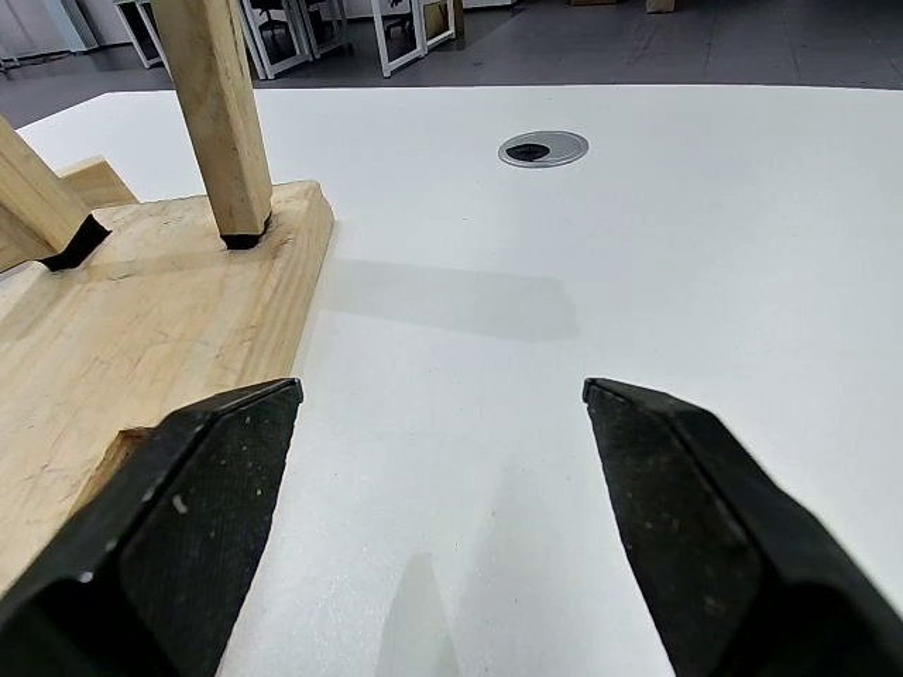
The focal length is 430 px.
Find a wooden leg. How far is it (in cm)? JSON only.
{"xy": [199, 28], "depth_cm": 17.4}
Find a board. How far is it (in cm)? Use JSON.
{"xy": [171, 318], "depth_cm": 19.4}
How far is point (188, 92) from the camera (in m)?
0.186
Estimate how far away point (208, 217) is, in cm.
25.3
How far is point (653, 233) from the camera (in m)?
0.228
